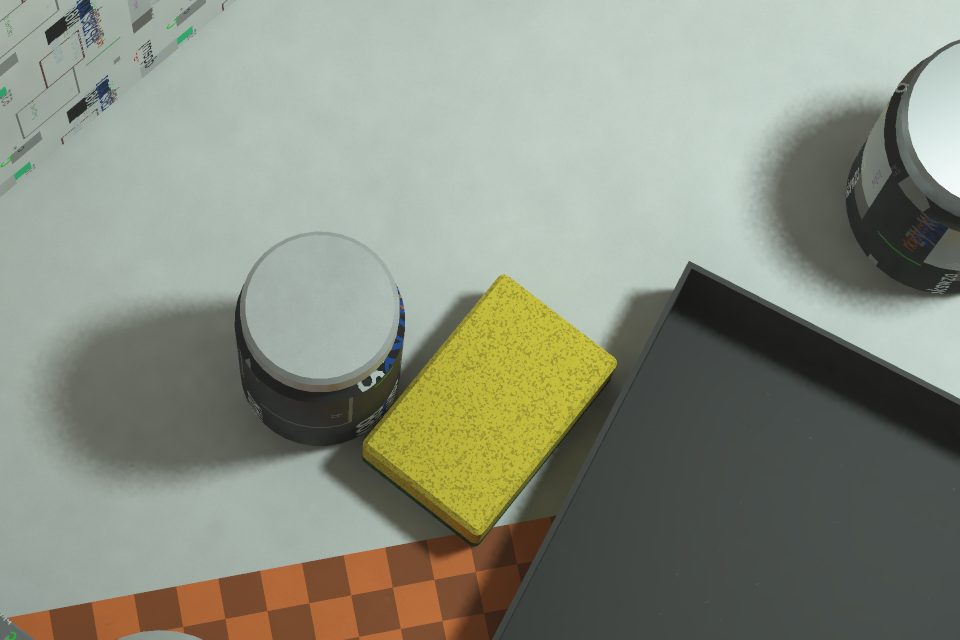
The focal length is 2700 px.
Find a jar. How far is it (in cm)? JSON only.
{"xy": [320, 338], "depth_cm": 99.9}
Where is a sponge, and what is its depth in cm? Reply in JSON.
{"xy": [488, 410], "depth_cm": 106.9}
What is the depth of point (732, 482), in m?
1.091
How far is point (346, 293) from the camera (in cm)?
100.4
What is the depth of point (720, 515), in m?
1.087
